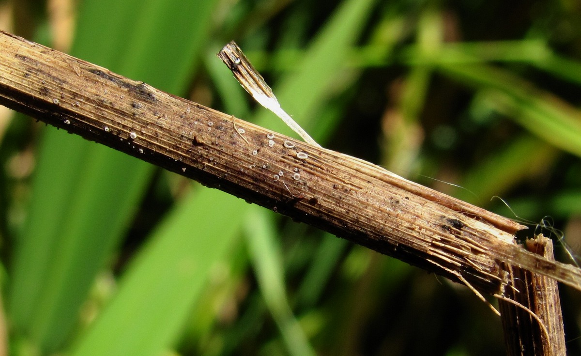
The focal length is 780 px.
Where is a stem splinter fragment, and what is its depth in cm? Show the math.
Pixel: (258, 86)
Endpoints: (223, 48), (317, 147)
Apparent span = sqrt((317 - 223)^2 + (147 - 48)^2) = 137 px
Real span: about 1.7 cm
Distance = focal length * real span / apparent span = 780 * 1.7 / 137 = 9.7 cm
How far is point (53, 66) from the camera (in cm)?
8.9
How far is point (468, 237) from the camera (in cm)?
8.5
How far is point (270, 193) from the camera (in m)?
0.084
